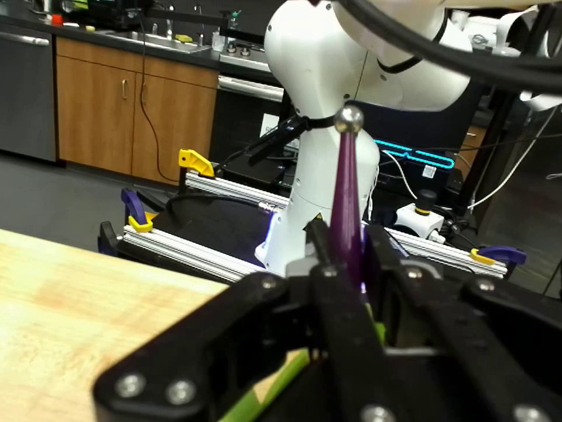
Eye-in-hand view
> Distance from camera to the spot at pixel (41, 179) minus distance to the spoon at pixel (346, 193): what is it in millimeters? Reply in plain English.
2335 mm more distance.
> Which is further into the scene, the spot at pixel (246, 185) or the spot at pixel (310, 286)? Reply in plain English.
The more distant is the spot at pixel (246, 185).
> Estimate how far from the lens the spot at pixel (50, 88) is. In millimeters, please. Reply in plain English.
Roughly 2431 mm from the viewpoint.
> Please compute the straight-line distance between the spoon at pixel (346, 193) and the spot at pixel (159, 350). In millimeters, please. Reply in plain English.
Estimated: 91 mm.
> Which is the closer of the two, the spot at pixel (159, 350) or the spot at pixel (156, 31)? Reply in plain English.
That's the spot at pixel (159, 350).
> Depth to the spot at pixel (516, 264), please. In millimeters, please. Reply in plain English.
Looks like 757 mm.
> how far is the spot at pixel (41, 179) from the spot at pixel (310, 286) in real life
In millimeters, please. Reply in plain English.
I get 2769 mm.
